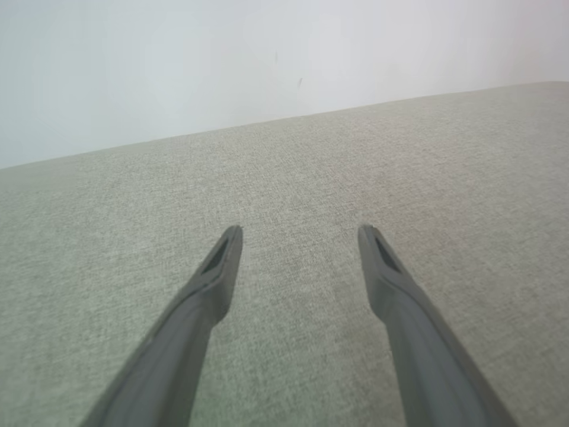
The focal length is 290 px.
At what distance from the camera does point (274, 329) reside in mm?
115

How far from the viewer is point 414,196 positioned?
0.570 feet

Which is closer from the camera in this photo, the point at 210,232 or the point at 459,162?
the point at 210,232

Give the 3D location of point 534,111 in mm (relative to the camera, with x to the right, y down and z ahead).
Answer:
(245, -101, 266)

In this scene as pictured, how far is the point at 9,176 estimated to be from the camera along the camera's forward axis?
0.245 metres

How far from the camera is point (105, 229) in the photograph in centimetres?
16.8

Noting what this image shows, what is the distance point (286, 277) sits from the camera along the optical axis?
0.439 feet

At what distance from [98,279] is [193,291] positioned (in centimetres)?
9.3

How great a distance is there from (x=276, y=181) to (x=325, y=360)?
0.400ft

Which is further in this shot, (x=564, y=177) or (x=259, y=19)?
(x=259, y=19)

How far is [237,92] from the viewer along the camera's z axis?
0.474 meters

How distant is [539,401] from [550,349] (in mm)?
24

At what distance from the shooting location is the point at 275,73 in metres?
0.475

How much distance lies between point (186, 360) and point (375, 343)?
75mm

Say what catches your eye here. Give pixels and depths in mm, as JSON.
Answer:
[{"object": "plain white wall", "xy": [154, 59], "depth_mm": 421}]

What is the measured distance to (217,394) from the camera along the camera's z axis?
98 mm

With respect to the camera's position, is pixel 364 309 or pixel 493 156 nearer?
pixel 364 309

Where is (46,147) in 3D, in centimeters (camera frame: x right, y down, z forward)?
(-35.9, -9.9, 44.0)
